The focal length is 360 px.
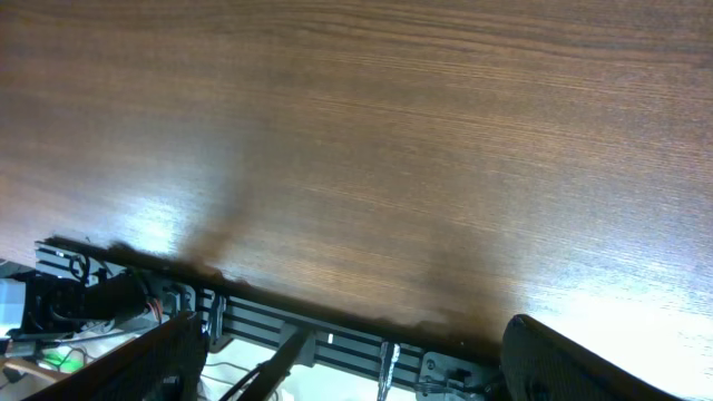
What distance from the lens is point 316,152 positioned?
1.387 ft

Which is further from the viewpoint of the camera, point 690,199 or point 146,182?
point 146,182

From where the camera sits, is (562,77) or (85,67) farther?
(85,67)

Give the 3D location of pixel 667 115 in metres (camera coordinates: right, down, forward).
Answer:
(0.285, -0.077, 0.324)

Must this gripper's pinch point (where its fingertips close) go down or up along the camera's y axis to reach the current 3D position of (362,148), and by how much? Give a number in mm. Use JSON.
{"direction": "up", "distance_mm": 92}

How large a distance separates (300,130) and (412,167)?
138mm

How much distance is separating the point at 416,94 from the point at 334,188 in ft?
0.456

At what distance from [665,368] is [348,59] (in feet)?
1.489

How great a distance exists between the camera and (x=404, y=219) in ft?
1.336

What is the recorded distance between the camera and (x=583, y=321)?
37.2 cm

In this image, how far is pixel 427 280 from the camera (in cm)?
41.1

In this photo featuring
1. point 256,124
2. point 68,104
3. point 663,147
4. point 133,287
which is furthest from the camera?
point 68,104

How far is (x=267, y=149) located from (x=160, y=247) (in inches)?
8.86

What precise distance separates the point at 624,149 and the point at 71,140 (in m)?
0.696

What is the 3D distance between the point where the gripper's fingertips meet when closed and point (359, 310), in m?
0.360

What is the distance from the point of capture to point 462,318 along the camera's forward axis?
407mm

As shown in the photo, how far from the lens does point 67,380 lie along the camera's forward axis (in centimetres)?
5.9

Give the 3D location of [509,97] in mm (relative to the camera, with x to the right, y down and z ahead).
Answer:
(155, -102, 357)

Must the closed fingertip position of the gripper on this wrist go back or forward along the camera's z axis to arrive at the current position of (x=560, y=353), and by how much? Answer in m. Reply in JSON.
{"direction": "back", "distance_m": 0.024}

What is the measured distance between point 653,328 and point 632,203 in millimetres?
128

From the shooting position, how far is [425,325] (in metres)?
0.421

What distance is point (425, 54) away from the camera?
0.373 meters

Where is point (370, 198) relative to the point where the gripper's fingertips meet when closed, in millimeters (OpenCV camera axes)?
(20, -36, 319)

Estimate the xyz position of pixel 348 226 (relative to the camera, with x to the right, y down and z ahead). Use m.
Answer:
(-0.006, 0.032, 0.427)

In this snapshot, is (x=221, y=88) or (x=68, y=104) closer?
(x=221, y=88)

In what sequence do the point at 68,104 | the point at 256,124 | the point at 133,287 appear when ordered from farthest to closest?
the point at 68,104 → the point at 133,287 → the point at 256,124

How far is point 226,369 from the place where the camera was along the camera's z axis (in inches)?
20.18
